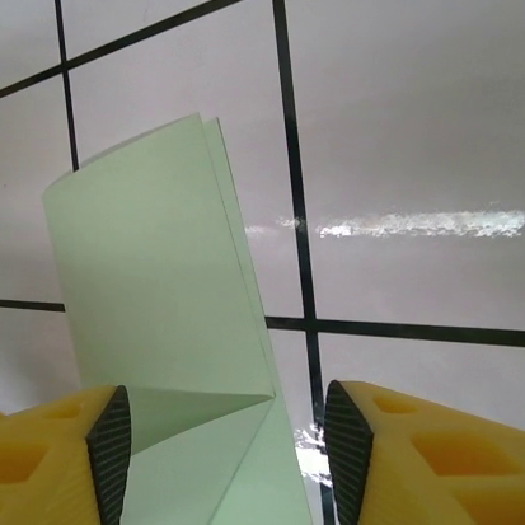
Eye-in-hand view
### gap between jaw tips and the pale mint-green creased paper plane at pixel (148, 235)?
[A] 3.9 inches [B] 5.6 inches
A

